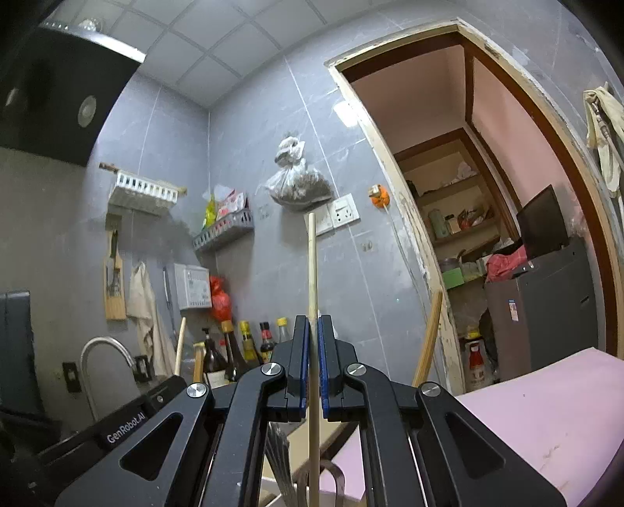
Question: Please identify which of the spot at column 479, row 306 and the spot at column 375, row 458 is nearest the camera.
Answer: the spot at column 375, row 458

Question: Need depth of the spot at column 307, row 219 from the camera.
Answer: 76.9 cm

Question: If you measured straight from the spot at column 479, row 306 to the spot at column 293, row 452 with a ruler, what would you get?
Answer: 176.1 cm

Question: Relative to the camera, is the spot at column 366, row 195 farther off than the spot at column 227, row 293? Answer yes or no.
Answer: no

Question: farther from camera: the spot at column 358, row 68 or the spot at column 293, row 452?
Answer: the spot at column 358, row 68

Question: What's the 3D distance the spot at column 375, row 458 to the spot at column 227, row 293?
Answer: 94.5 cm

